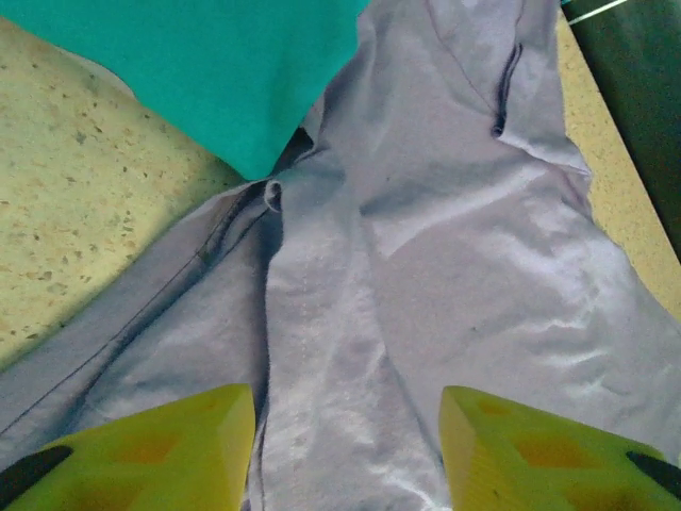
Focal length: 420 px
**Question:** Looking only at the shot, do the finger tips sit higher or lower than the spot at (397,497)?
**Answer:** Higher

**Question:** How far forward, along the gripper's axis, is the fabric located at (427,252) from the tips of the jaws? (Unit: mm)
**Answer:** About 151 mm

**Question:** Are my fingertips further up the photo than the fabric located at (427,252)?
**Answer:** No

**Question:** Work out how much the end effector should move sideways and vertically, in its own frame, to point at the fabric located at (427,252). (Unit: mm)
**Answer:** Right by 47 mm, down by 37 mm

